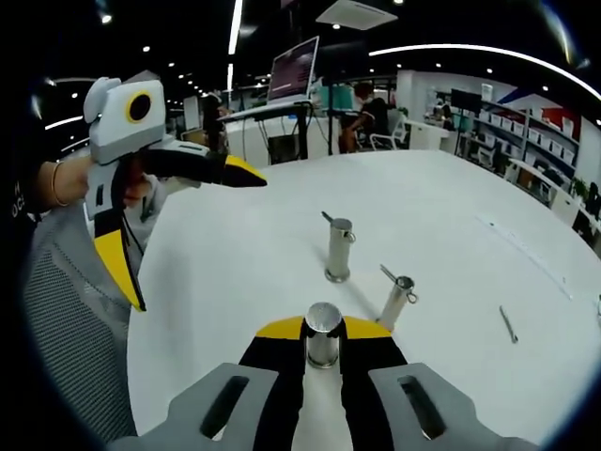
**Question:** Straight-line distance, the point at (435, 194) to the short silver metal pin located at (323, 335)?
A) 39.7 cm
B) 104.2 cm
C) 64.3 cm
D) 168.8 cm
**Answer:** A

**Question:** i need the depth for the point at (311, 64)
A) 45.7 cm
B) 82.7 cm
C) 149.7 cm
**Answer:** A

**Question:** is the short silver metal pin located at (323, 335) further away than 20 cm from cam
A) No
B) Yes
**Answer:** A

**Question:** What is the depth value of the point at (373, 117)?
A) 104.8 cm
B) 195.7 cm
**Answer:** B

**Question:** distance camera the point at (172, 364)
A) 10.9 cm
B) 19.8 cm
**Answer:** A

